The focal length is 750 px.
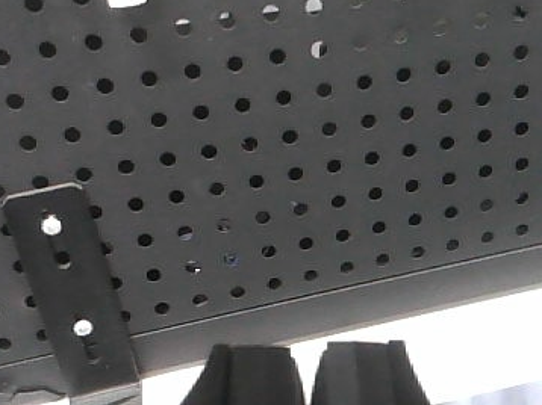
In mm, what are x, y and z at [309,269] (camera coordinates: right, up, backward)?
(17, -29, -322)

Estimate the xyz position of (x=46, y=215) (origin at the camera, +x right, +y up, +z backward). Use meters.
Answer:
(-0.085, -0.005, -0.287)

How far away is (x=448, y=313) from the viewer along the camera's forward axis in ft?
1.096

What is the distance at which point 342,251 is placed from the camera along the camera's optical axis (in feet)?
1.036

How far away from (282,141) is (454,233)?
0.089 meters

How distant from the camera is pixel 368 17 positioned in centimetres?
27.9

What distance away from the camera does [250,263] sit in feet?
1.024

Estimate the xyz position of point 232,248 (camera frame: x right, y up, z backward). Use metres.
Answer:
(-0.016, -0.019, -0.308)

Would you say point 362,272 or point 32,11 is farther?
point 362,272

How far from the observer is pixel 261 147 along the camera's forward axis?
0.293 meters

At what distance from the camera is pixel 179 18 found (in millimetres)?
271

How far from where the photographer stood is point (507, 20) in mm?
287

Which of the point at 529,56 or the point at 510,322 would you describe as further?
the point at 510,322

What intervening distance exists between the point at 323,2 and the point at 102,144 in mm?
98

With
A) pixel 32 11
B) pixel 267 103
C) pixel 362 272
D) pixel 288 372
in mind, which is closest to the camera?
pixel 288 372

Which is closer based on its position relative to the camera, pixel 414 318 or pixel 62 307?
pixel 62 307

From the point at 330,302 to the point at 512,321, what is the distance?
0.082 metres

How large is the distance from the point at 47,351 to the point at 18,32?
13.0cm

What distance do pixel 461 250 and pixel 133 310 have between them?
0.469 ft

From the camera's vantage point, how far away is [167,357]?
1.066 feet

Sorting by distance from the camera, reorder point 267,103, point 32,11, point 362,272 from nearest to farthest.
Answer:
1. point 32,11
2. point 267,103
3. point 362,272

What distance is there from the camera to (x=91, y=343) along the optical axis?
313 millimetres

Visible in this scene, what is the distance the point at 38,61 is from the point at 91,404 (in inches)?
5.55
